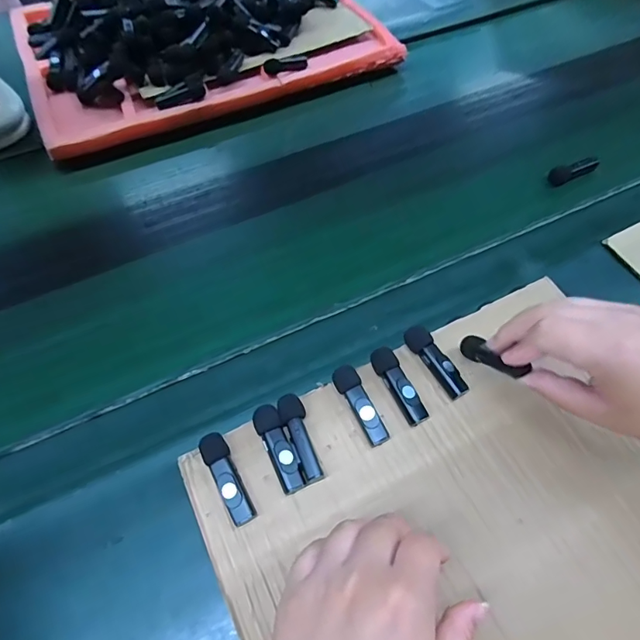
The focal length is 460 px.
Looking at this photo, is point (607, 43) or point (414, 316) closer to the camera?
point (414, 316)

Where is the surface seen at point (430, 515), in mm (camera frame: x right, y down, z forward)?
(76, 134, 314)

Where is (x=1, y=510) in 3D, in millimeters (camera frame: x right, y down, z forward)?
(-234, 141, 338)

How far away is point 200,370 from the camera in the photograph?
410 mm

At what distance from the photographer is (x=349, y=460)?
1.093 feet

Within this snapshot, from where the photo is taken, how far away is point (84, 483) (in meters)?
0.35

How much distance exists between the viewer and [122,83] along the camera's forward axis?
59.0 cm

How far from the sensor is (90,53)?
0.61m

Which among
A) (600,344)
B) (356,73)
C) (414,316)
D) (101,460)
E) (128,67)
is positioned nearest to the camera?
(600,344)

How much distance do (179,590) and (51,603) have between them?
0.273ft

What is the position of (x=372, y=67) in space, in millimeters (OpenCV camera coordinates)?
(73, -353, 640)

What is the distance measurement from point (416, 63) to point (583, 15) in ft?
1.40

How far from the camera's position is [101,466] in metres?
0.35

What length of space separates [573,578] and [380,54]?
644 millimetres

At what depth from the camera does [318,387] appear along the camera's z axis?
14.36 inches

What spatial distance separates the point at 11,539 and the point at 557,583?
0.37 metres

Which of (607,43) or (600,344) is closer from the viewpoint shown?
(600,344)

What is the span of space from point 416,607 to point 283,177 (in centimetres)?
69.9

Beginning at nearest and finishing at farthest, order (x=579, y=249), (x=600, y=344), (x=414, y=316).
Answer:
(x=600, y=344) → (x=414, y=316) → (x=579, y=249)

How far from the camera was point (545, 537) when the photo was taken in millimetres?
304

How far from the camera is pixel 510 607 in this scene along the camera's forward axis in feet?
0.93

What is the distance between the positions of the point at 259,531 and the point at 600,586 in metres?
0.22

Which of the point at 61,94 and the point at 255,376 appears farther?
the point at 61,94
